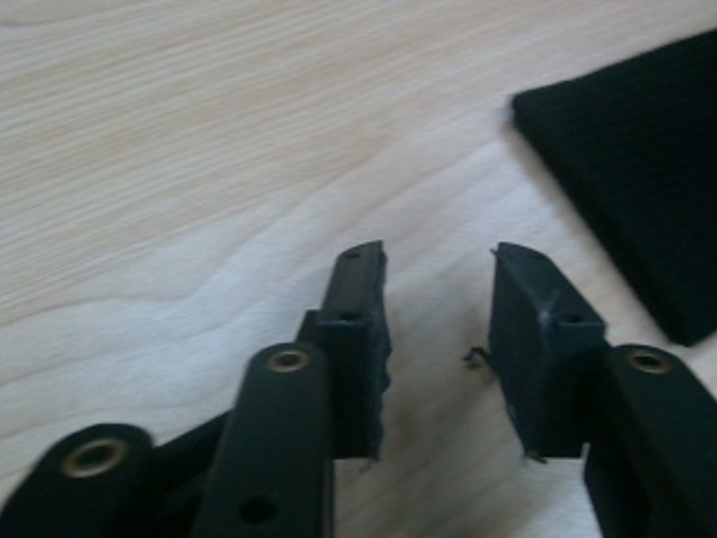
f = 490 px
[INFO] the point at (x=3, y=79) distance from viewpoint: 5.9 inches
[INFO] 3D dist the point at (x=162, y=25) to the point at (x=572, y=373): 6.1 inches
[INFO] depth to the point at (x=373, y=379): 3.0 inches
